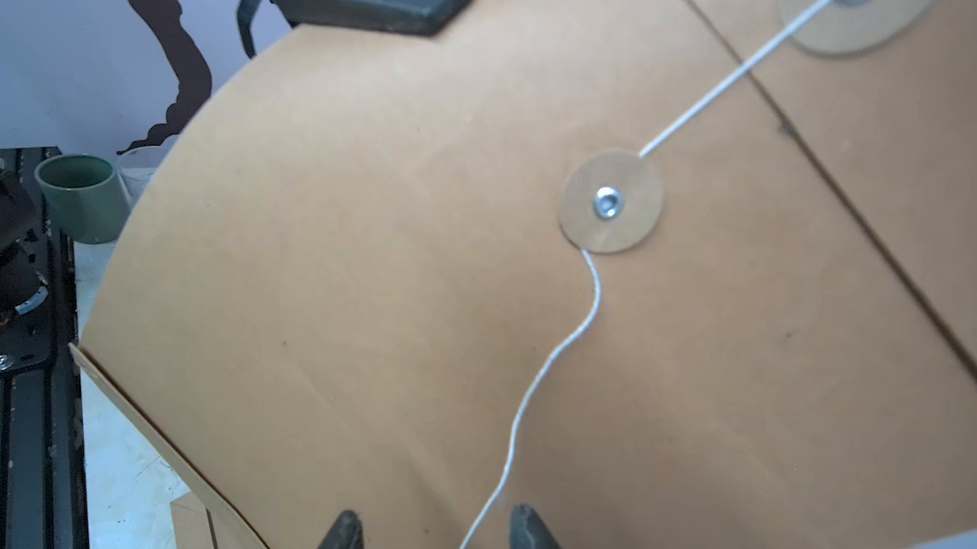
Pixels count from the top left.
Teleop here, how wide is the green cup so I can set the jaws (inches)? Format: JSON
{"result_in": 3.7}
